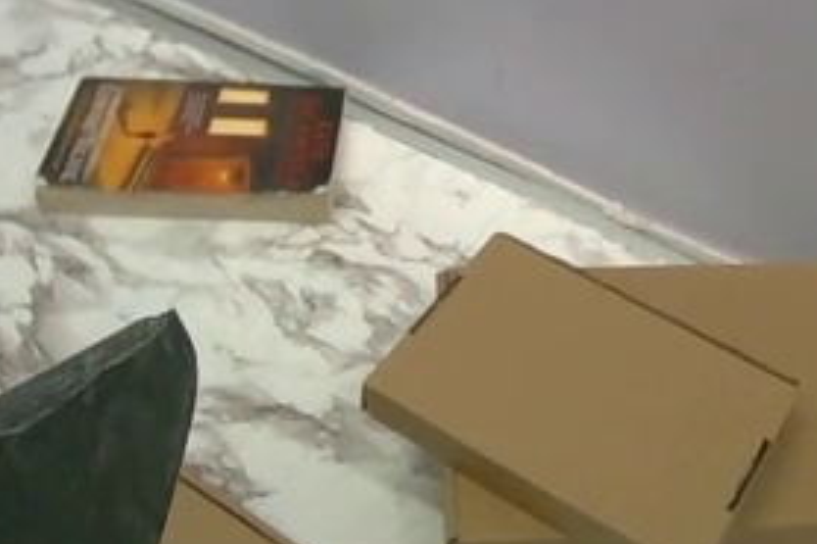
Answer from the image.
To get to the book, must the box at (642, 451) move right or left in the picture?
left
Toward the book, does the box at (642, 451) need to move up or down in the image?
up
